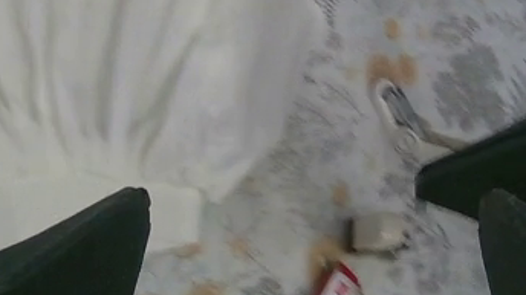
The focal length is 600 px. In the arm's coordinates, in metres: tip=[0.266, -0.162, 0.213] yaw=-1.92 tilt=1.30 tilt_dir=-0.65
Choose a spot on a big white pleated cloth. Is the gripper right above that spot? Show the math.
Big white pleated cloth: pixel (74, 20)
Going straight down, the gripper lands at: (8, 244)
Offset right in the image ≈ 0.005 m
Offset up in the image ≈ 0.109 m
Image right, in the arm's axes = (cos(yaw), sin(yaw)) = (cos(-1.92), sin(-1.92)) = (-0.342, -0.940)
Image up, in the arm's axes = (-sin(yaw), cos(yaw)) = (0.940, -0.342)
Move = offset right × image right + offset up × image up = 0.005 × (-0.342, -0.940) + 0.109 × (0.940, -0.342) = (0.101, -0.042) m
Target = tip + move = (0.266, -0.162) + (0.101, -0.042) = (0.367, -0.204) m
Length of the move = √(0.101² + (-0.042)²) = 0.109 m
Lined up (within 0.02 m)? 0.109 ≥ 0.02, so no
